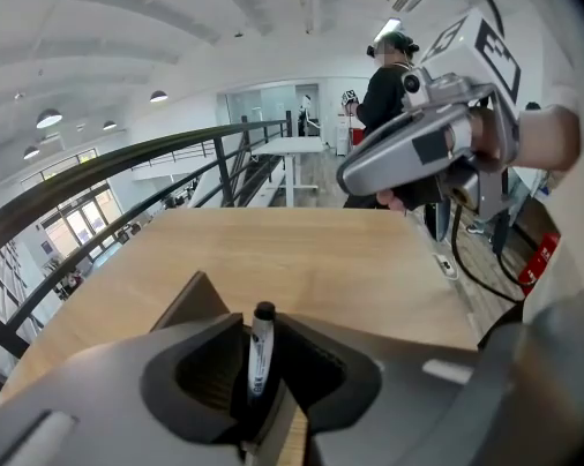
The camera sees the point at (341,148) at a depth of 15.6 ft.
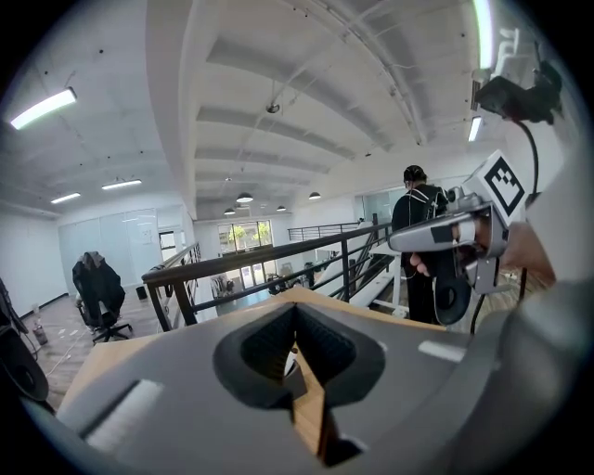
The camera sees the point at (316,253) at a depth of 26.8 ft.
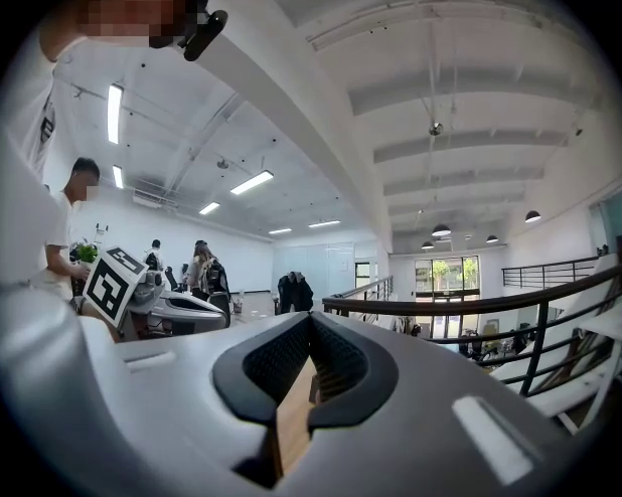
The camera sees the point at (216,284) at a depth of 5.4 ft.
